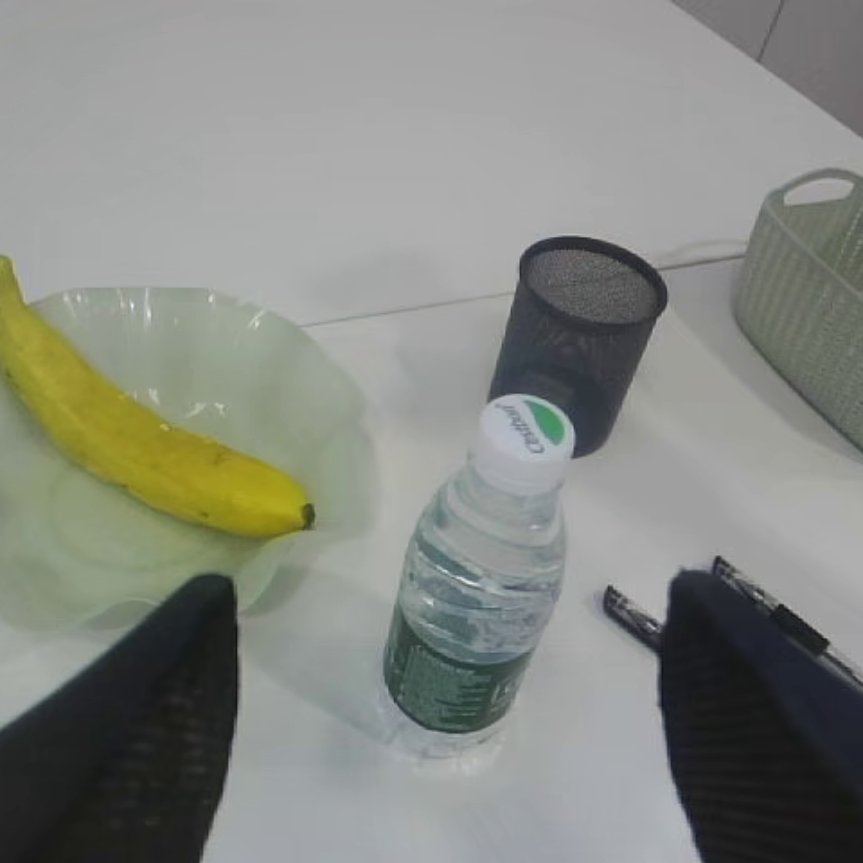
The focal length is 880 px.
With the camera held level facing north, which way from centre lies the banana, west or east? west
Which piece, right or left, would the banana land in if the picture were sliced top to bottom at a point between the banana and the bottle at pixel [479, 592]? left
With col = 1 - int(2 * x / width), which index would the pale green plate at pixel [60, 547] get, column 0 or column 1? column 1
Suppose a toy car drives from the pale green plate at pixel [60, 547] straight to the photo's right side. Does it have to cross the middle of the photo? yes
